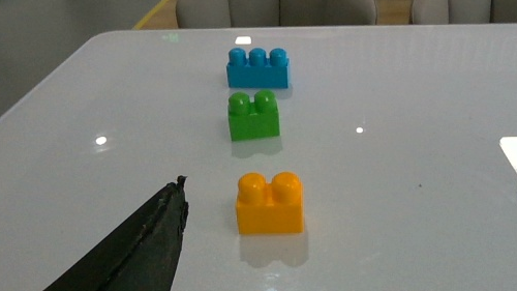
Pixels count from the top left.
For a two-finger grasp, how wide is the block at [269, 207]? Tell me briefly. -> 6.2 centimetres or so.
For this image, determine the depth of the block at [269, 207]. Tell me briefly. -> About 38.3 centimetres from the camera.
